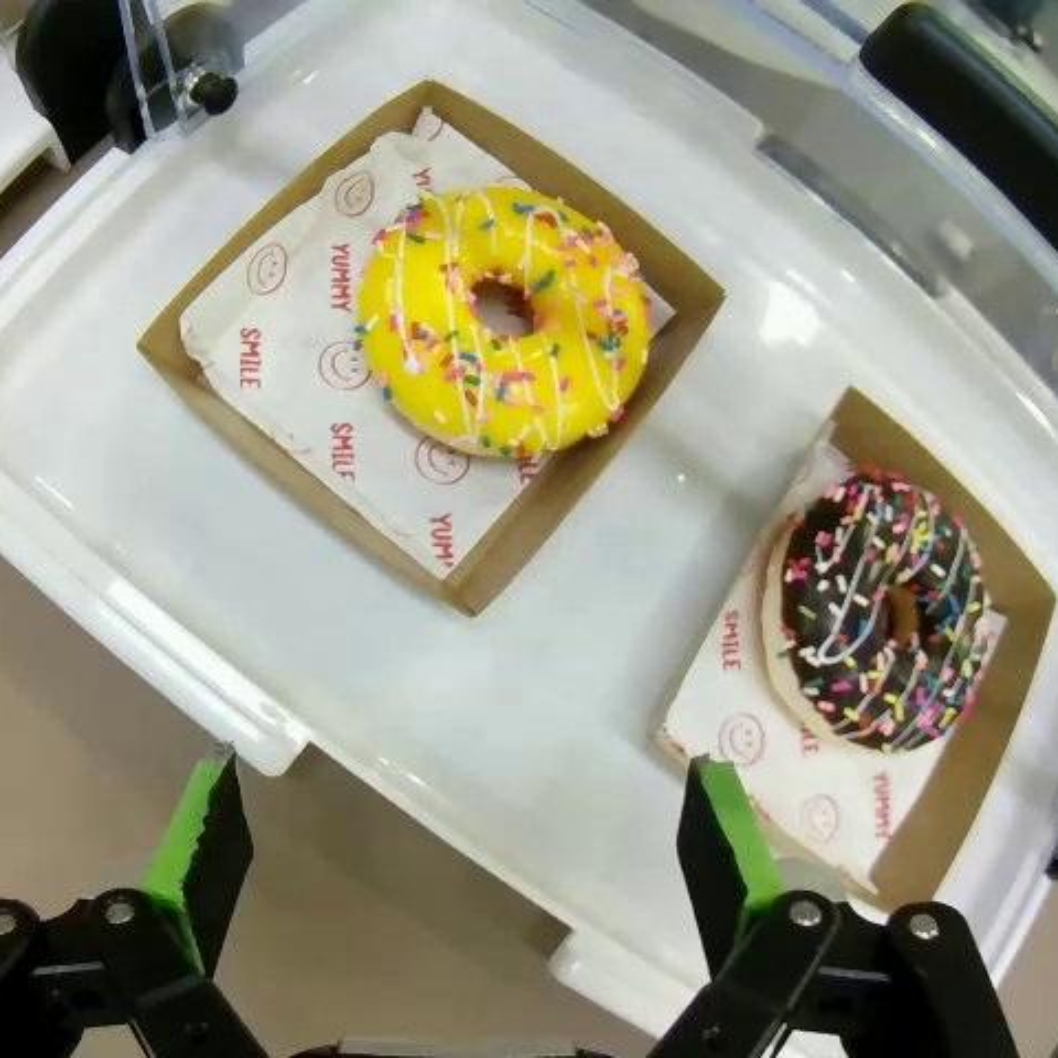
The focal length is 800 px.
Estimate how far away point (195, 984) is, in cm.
7.7
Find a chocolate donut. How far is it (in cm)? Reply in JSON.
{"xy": [873, 589], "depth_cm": 22.5}
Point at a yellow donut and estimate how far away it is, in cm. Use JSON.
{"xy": [492, 395], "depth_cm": 22.7}
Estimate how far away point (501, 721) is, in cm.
24.5
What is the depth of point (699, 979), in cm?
23.1
